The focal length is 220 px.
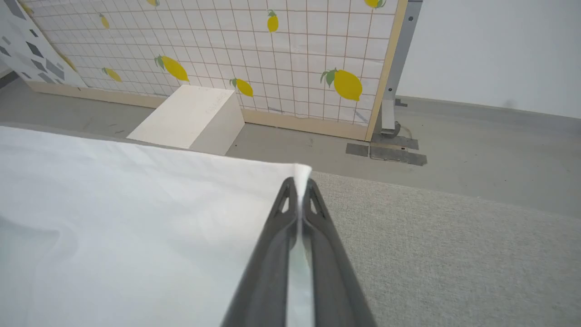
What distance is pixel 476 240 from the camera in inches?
7.54

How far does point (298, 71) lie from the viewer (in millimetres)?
647

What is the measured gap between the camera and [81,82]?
1.006 metres

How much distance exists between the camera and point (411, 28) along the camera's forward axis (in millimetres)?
618

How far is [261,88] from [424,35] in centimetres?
50.4

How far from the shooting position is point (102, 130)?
93.2cm

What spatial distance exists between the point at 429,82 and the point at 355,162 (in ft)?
1.187

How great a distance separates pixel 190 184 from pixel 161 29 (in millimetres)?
690

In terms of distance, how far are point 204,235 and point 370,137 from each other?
2.175ft

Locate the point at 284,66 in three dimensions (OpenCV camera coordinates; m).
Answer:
(-0.018, -0.281, 0.649)

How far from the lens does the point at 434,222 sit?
0.205 m

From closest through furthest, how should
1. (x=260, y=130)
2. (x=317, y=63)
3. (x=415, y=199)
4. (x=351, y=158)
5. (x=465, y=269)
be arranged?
(x=465, y=269) → (x=415, y=199) → (x=317, y=63) → (x=351, y=158) → (x=260, y=130)

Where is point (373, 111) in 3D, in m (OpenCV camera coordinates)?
(0.249, -0.153, 0.672)

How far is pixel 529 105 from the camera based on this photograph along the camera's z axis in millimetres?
679

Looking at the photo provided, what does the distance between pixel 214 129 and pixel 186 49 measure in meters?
0.271

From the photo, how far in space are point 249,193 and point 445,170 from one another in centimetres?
67.1

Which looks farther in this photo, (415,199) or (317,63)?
(317,63)

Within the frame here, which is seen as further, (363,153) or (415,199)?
(363,153)

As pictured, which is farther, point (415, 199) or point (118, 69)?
point (118, 69)

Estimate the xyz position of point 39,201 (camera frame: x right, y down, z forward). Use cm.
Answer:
(-27.3, 4.2, 22.9)

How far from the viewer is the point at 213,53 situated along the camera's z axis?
0.688 metres

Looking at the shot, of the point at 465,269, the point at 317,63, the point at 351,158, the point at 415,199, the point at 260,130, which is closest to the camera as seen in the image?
the point at 465,269

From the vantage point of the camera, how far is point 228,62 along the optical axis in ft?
2.290
